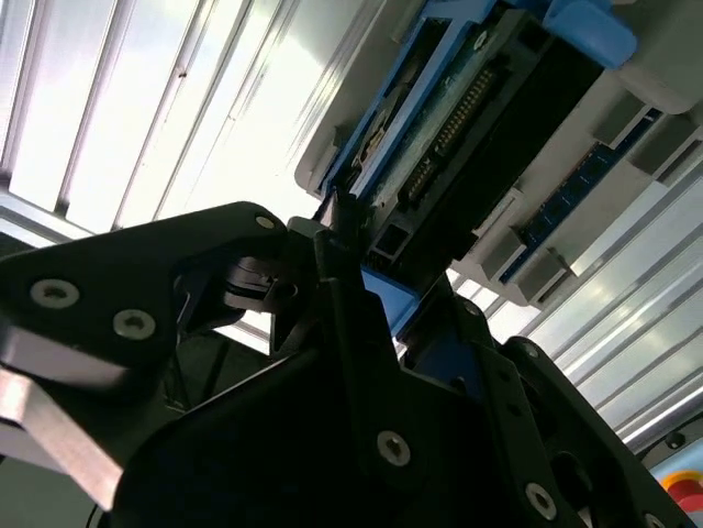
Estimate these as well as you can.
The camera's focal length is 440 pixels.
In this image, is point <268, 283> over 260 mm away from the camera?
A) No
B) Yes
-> A) No
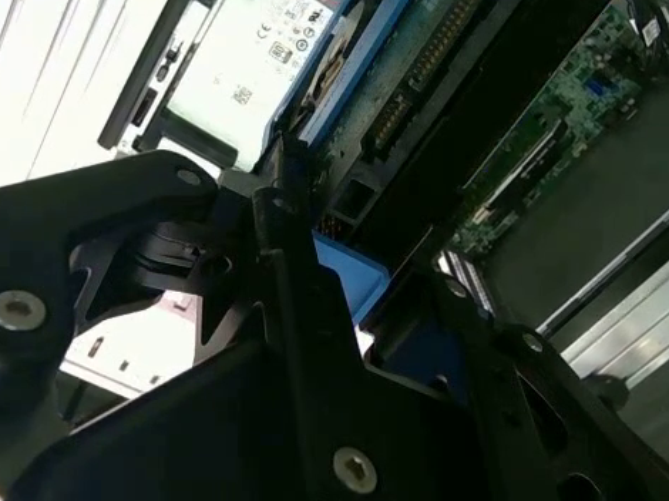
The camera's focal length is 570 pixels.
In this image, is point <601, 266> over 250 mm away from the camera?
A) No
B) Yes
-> B) Yes
